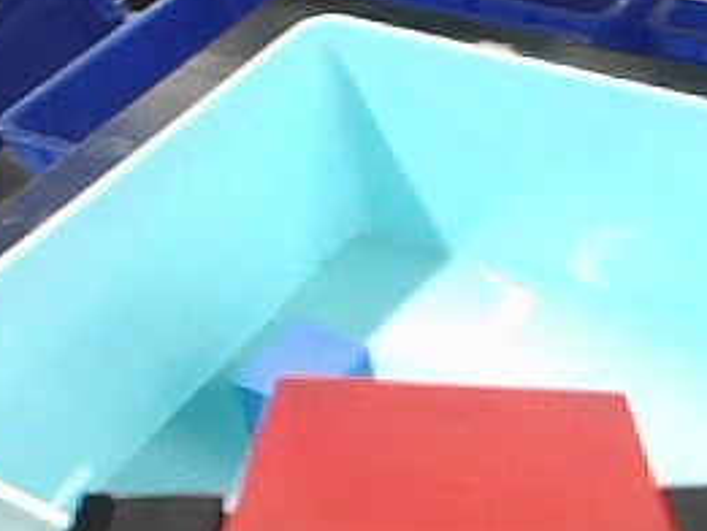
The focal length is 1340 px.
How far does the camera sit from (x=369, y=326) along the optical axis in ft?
1.69

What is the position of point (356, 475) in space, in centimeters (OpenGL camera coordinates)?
(0.0, -1.6, -10.4)

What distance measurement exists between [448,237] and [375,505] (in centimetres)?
44.2

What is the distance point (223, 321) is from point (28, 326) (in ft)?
0.29

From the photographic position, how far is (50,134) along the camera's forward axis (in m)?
1.18

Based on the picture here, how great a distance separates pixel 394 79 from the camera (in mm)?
505

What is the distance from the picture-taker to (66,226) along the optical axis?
445 millimetres

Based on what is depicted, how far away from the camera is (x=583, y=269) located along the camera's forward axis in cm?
50.7

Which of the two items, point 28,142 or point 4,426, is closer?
point 4,426

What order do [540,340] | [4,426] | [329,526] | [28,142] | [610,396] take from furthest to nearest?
[28,142] → [540,340] → [4,426] → [610,396] → [329,526]

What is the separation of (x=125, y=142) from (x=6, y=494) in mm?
311

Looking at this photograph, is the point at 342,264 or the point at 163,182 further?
the point at 342,264

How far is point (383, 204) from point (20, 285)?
6.66 inches

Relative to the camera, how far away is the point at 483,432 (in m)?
0.11

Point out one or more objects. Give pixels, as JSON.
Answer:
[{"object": "small blue block", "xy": [304, 367]}]

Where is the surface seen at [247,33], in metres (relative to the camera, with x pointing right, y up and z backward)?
(-0.056, 0.124, -0.719)

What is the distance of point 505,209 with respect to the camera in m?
0.51

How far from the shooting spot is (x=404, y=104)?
0.51 meters
